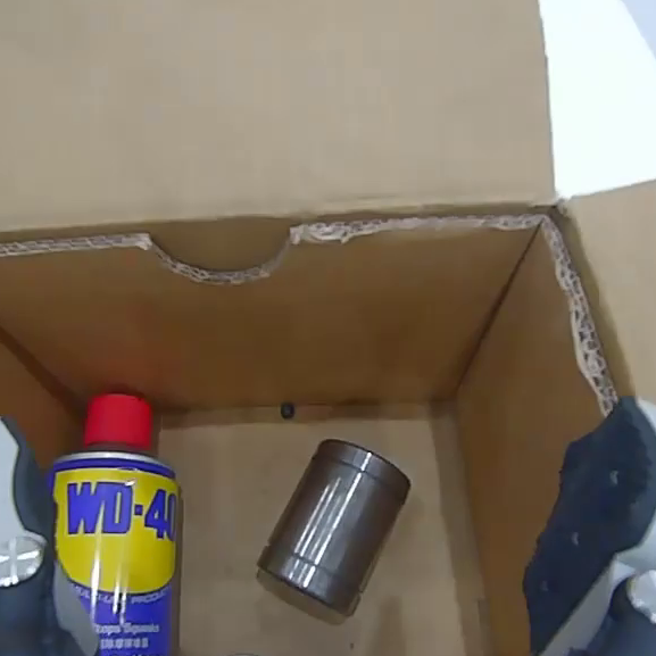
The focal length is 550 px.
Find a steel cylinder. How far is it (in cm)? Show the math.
Location: (331, 525)
Endpoints: (286, 505), (380, 552)
Span in pixels = √((380 − 286)² + (552 − 505)²) = 105 px
Actual span ≈ 4.9 cm
Distance from the camera = focal length × actual span ÷ span in pixels = 550 × 4.9 ÷ 105 = 25.7 cm
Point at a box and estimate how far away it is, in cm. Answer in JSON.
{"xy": [233, 77], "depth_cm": 18.4}
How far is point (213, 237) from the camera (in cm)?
19.1
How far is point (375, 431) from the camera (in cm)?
30.7
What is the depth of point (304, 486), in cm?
26.1
